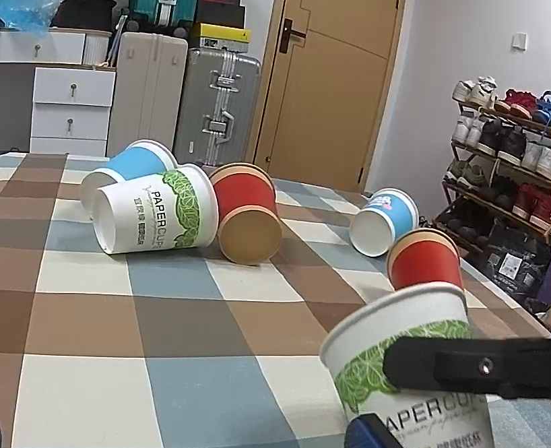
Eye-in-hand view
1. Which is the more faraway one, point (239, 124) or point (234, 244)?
Point (239, 124)
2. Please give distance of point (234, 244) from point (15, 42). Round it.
About 6 ft
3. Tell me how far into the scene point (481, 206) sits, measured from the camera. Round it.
About 7 ft
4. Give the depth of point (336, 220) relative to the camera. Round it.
About 2 ft
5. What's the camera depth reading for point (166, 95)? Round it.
About 6 ft
